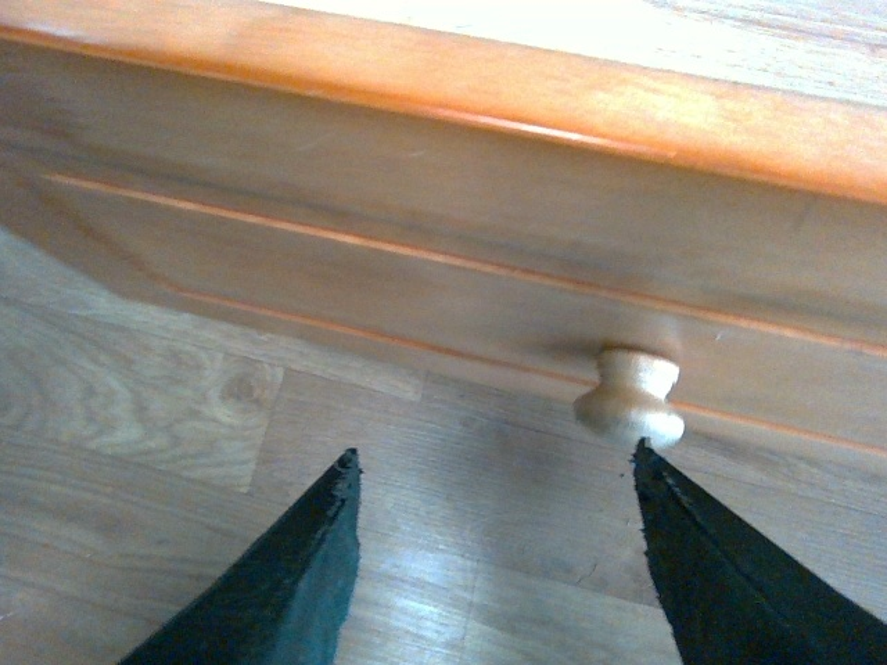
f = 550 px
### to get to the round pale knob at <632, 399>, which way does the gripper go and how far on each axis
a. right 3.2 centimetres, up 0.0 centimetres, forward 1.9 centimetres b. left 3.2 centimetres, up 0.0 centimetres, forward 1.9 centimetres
a

